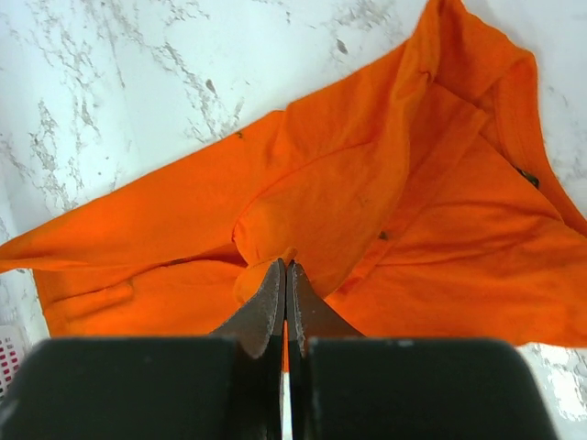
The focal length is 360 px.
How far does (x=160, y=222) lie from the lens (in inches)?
14.37

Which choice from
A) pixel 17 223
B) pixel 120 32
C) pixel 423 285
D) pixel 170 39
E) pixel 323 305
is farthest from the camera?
pixel 17 223

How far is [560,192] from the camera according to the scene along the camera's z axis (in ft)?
0.70

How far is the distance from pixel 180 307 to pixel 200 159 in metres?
0.15

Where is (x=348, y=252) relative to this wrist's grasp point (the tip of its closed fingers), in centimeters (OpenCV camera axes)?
(4.0, 0.1, 9.3)

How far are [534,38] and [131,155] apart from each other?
14.47 inches

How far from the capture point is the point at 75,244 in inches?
16.85

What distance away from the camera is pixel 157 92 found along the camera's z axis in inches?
14.29

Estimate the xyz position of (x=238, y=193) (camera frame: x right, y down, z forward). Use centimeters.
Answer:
(-4.8, -2.4, 31.8)

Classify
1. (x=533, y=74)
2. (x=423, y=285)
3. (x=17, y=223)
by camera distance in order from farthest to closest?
1. (x=17, y=223)
2. (x=423, y=285)
3. (x=533, y=74)

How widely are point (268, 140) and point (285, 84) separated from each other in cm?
4.8

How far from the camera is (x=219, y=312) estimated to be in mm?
344

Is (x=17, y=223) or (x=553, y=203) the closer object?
(x=553, y=203)

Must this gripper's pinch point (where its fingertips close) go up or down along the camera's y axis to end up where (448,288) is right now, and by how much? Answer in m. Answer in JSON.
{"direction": "down", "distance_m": 0.026}

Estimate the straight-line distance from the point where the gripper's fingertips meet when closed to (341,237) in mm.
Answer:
104

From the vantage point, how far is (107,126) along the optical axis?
0.40 metres

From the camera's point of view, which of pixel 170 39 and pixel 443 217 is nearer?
pixel 443 217

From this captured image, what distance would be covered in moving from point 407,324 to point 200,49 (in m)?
0.30

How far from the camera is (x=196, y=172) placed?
0.34 meters

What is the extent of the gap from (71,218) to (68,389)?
1.516 feet

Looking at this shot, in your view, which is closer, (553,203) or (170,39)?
(553,203)

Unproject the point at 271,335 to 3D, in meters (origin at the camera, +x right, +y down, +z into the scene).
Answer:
(-0.004, 0.025, 0.077)

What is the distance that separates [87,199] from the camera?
0.43 meters

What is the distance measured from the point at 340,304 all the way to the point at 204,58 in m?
0.25

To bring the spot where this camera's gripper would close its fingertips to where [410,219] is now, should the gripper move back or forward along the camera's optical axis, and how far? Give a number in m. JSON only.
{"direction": "forward", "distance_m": 0.100}

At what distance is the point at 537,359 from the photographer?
231 millimetres

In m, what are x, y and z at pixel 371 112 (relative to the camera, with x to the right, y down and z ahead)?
(0.056, -0.076, 0.252)
